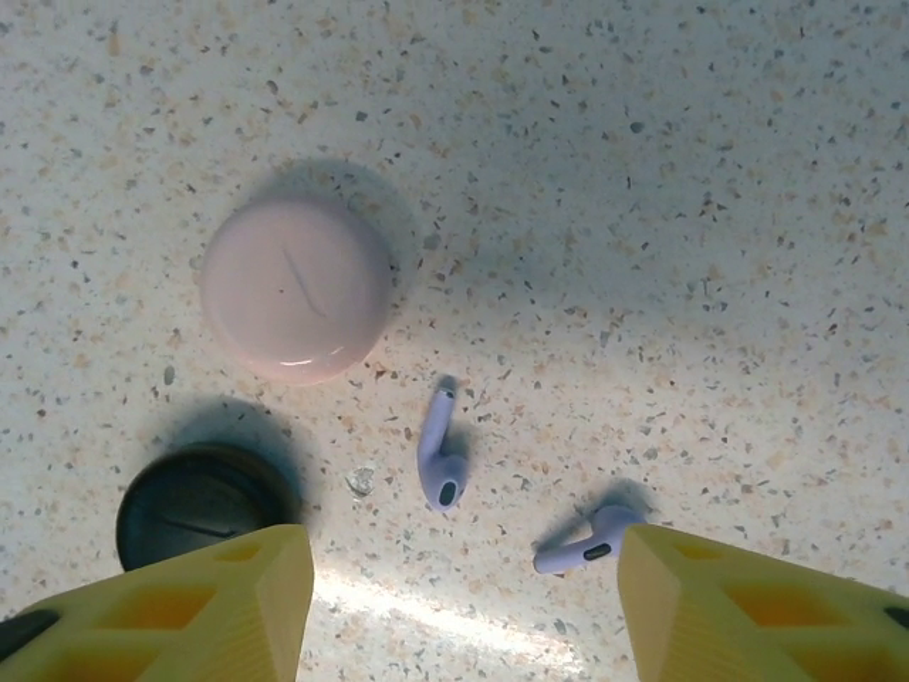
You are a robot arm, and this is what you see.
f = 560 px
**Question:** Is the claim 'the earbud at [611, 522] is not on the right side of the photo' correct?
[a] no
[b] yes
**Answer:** a

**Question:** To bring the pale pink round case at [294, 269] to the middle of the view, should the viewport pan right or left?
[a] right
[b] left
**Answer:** b

